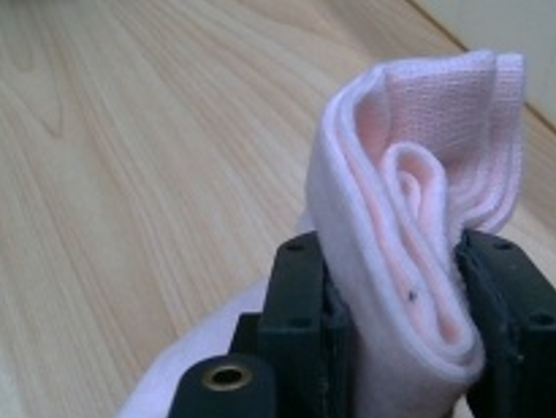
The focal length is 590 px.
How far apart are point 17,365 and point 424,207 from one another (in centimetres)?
14.3

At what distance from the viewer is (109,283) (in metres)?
0.20

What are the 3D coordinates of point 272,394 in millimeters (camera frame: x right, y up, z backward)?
(0, -20, -63)

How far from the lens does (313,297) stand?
77 mm

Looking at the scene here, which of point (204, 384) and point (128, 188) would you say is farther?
point (128, 188)

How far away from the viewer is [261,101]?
0.26 meters

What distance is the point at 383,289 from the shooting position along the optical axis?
80 millimetres

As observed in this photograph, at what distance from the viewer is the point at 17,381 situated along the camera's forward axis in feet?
0.59

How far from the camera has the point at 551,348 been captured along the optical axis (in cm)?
6.5

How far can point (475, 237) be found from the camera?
0.302ft

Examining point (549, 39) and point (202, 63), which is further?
point (202, 63)

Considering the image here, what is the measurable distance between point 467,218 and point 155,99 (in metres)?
0.18

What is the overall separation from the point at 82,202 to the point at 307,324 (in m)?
0.17

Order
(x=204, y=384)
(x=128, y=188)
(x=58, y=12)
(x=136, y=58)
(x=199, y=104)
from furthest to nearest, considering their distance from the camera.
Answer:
(x=58, y=12), (x=136, y=58), (x=199, y=104), (x=128, y=188), (x=204, y=384)

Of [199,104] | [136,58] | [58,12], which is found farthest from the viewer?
[58,12]

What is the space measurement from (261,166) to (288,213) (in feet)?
0.09

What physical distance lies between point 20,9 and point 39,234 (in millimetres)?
151

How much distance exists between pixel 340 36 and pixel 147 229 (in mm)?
137

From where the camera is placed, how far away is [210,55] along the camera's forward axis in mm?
279

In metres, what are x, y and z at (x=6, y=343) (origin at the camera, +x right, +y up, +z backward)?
(-0.082, -0.041, -0.188)

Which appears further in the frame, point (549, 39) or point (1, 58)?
point (1, 58)

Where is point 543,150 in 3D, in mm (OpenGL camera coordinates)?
(107, 24, -228)

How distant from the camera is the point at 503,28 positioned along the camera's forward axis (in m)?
0.24
